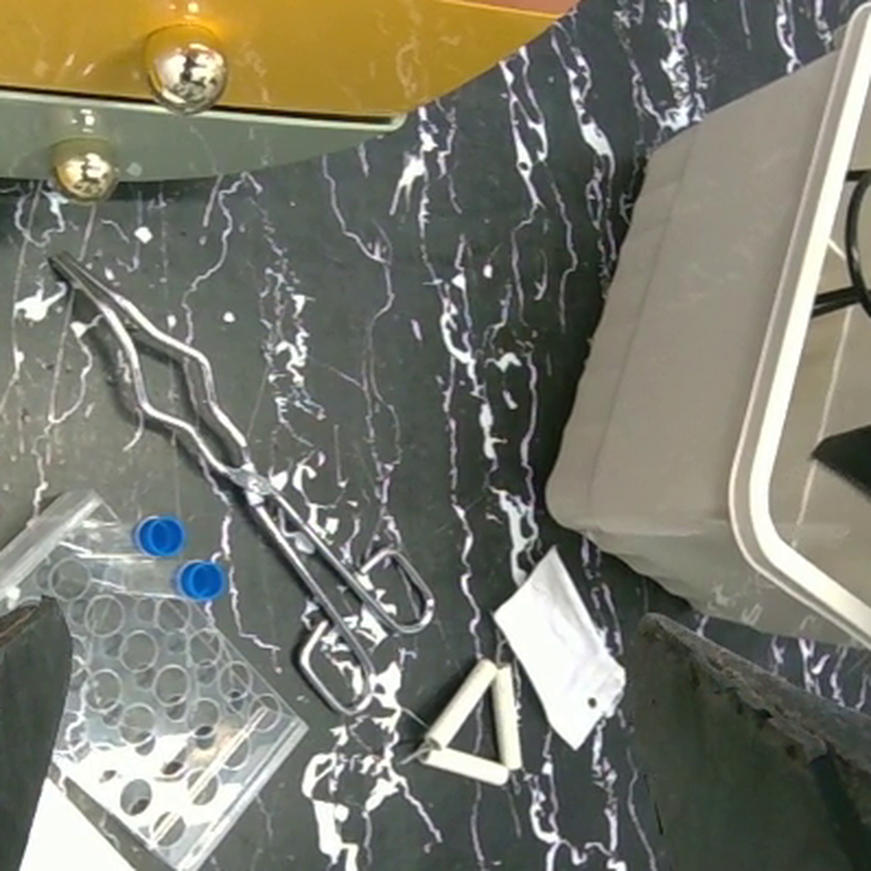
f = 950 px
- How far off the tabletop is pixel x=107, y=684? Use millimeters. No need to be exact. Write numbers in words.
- Twenty millimetres.
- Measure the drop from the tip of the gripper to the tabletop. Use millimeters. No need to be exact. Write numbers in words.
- Two hundred forty-one millimetres.
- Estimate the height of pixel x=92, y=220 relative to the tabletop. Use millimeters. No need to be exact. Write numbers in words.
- Zero millimetres.
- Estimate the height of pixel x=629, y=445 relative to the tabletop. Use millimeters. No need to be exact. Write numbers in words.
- Sixty-one millimetres.
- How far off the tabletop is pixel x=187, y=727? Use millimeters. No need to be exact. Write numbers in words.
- Twenty-eight millimetres.
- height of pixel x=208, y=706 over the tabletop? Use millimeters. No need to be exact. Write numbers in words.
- Twenty-five millimetres.
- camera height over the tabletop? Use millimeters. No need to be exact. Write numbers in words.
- Three hundred sixty-six millimetres.
